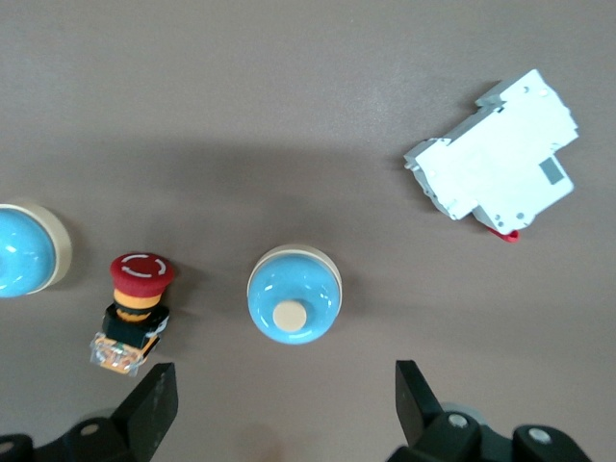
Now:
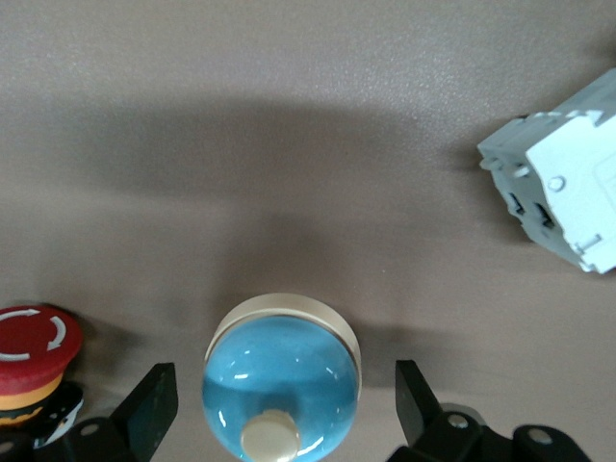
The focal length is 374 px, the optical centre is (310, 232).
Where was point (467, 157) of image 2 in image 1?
[399, 162]
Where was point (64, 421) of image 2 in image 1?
[160, 325]
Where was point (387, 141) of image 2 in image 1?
[353, 154]
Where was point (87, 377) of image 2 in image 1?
[171, 303]
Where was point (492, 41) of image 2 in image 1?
[408, 100]
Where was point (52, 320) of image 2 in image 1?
[156, 261]
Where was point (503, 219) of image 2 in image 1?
[422, 198]
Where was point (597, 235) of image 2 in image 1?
[454, 199]
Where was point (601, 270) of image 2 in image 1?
[458, 218]
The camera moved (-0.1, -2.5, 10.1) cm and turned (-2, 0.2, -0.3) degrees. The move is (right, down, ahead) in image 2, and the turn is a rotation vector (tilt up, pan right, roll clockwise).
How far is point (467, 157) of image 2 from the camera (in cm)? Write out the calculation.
In image 1: (399, 162)
Lens distortion: small
Without the rotation = (399, 162) rotated by (2, -0.2, 0.3) degrees = (399, 149)
Parallax in x = 399 − 467 = -68 px
Pixels from centre = 399 − 310 = 89 px
Depth = (focal length × move right − pixels from centre × move ahead) ÷ parallax = (374 × (-0.1) − 89 × 10.1) ÷ (-68) = (-37.4 − 898.9) ÷ (-68) = -936.3 ÷ (-68) = 13.8 cm
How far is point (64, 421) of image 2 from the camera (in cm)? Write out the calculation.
In image 1: (160, 325)
Lens distortion: small
Without the rotation = (160, 325) rotated by (2, -0.2, 0.3) degrees = (159, 311)
Parallax in y = 311 − 421 = -110 px
Pixels from centre = 311 − 232 = 79 px
Depth = (focal length × move down − pixels from centre × move ahead) ÷ parallax = (374 × (-2.5) − 79 × 10.1) ÷ (-110) = (-935 − 797.9) ÷ (-110) = -1732.9 ÷ (-110) = 15.8 cm
